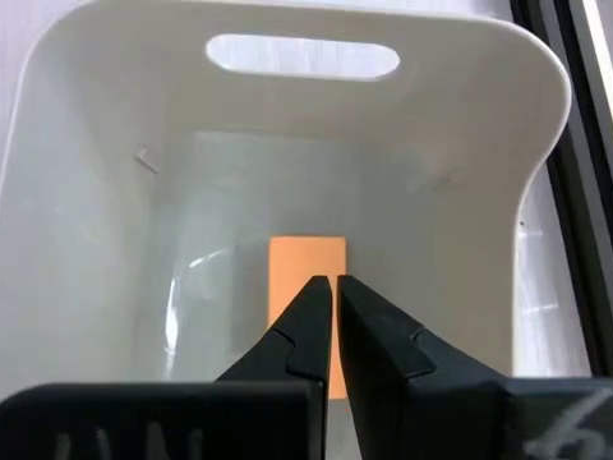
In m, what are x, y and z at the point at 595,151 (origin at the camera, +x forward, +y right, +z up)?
(0.176, 0.122, 0.033)

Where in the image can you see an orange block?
(307, 261)

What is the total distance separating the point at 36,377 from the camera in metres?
0.128

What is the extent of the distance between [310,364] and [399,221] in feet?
0.410

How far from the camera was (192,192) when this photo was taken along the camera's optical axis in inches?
7.20

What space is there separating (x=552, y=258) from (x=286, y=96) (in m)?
0.133

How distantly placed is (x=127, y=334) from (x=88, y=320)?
0.022m

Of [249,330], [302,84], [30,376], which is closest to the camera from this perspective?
[30,376]

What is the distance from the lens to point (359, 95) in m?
0.153

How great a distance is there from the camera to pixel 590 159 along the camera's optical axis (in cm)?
17.5

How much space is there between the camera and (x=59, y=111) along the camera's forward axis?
12.6 centimetres

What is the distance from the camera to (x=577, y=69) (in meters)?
0.182

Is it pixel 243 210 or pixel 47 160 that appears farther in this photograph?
pixel 243 210

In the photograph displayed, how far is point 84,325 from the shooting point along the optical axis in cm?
14.9

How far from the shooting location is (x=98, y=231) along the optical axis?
6.11 inches

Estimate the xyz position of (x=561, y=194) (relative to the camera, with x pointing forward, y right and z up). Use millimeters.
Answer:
(182, 111, 15)

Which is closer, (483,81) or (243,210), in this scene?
(483,81)

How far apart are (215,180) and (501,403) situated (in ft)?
0.527
